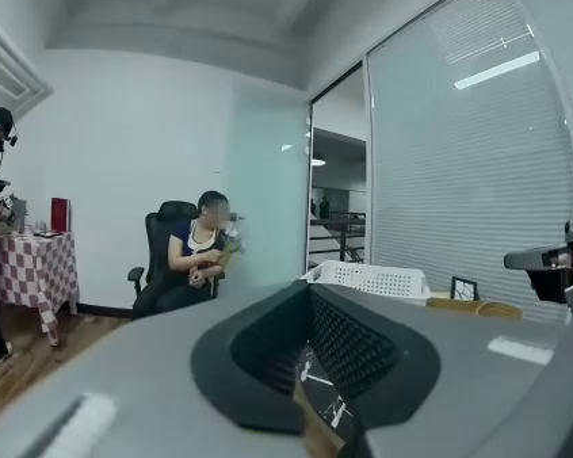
> Along the optical axis, what's the offset from the spot at (478, 65) to the spot at (379, 202) in meters?
0.72
> Along the optical axis, what's the offset from the spot at (486, 206) to the spot at (184, 231) in meters?
0.71
> Along the optical axis, what's the offset from the spot at (359, 67) to the spot at (272, 240) in meters?
0.79
> Calculate the distance from the spot at (478, 65) to the spot at (184, 231). Use meters.
1.98
> What is the distance between the camera and the spot at (335, 132) in meters?
2.49
> How far is the spot at (379, 202) away from the spot at (272, 240) in meters?
1.18
